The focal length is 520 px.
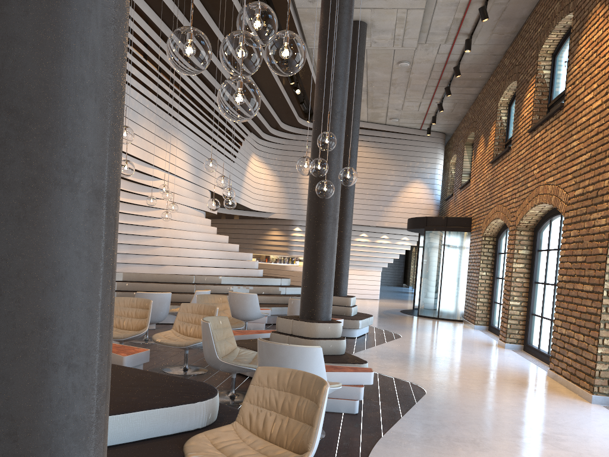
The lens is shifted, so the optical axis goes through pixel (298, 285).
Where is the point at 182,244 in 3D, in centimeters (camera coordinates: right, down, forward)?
(-234, -82, 1062)

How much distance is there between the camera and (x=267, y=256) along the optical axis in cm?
1997

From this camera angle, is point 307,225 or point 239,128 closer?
point 307,225

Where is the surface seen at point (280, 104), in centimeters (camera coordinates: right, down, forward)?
(-52, -521, 1510)

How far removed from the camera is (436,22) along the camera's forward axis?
10.2 meters

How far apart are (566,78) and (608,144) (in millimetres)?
2857

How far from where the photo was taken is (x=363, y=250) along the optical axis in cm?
1954

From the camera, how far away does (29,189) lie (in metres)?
0.65

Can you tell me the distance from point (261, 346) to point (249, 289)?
723 centimetres

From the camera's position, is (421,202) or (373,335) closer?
(373,335)

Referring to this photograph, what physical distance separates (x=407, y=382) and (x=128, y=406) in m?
4.22

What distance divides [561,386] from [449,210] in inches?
481

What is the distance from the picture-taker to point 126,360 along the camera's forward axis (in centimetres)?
496

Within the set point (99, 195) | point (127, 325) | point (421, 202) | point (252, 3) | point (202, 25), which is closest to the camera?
point (99, 195)

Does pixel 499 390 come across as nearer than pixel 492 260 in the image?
Yes

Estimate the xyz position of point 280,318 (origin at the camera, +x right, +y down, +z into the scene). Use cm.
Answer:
(-21, 38, 601)

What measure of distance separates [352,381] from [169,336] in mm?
2383

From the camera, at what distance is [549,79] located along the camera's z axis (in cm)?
898

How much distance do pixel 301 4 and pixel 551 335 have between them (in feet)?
23.7

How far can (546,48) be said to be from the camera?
8.82 m

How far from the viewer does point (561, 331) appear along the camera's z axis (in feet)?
22.8

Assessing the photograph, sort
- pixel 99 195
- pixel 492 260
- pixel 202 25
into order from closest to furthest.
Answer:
pixel 99 195 < pixel 202 25 < pixel 492 260

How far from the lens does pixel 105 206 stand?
0.76 metres
